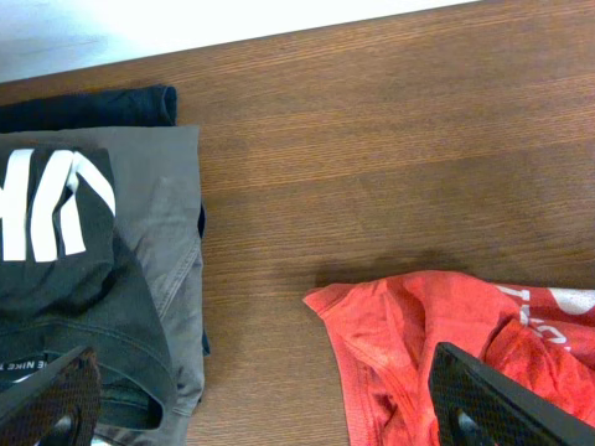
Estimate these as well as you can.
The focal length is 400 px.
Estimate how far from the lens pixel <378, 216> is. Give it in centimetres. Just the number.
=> 37.2
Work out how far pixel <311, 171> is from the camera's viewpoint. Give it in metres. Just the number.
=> 0.378
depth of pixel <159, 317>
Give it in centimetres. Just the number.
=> 29.0
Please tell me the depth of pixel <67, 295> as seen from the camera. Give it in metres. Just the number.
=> 0.273
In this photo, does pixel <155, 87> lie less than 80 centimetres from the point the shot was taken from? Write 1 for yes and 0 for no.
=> 1
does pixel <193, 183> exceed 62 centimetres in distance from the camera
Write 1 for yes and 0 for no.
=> 0
